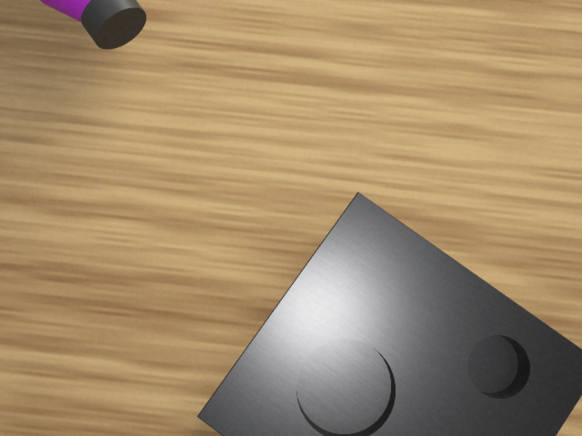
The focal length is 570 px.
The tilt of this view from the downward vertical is 7°.
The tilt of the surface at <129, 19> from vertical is 0°.
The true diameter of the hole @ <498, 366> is 3 cm.
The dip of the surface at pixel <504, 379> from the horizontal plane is 0°.
